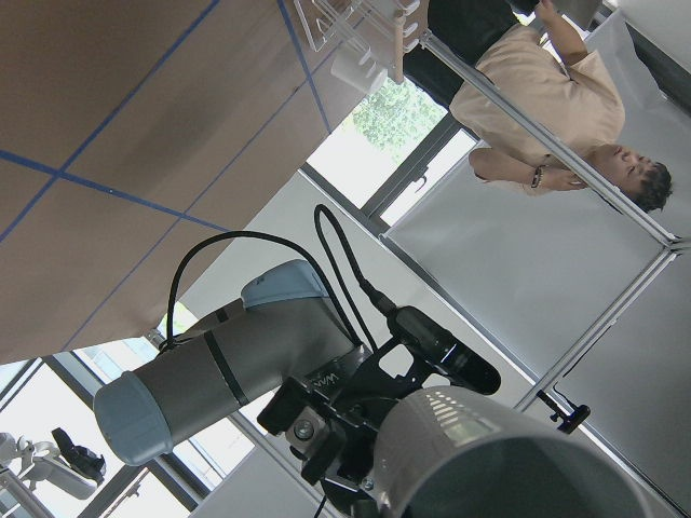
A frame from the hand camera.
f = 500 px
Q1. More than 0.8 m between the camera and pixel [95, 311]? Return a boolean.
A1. true

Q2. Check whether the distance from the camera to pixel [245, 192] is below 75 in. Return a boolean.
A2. true

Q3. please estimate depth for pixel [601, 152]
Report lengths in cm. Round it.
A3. 165 cm

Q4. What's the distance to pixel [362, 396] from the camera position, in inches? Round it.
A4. 13 in

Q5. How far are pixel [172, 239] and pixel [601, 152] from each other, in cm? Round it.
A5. 137 cm

